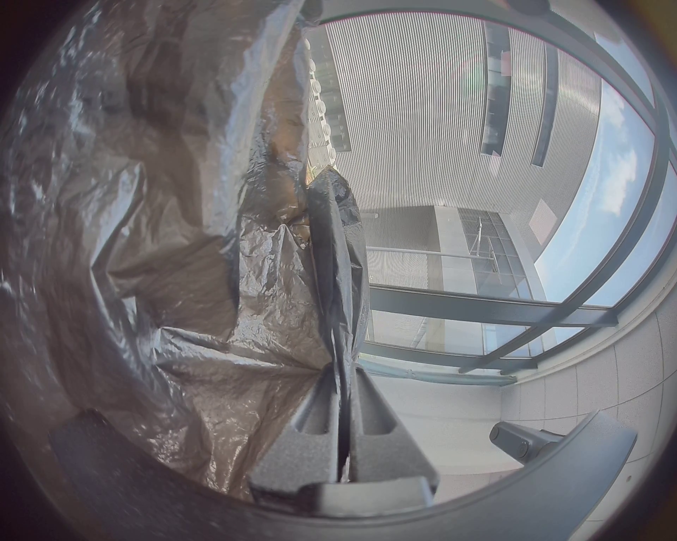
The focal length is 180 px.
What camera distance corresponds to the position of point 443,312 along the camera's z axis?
3.645 ft

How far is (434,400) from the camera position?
2563 mm

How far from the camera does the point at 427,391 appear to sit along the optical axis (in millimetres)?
2693

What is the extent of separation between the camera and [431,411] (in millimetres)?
2454

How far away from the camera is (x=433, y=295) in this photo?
116.0 cm

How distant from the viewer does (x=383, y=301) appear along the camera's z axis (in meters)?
1.235

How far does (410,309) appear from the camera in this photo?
1.172 m

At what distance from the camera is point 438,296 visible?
1.149m

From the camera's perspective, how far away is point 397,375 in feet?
9.231
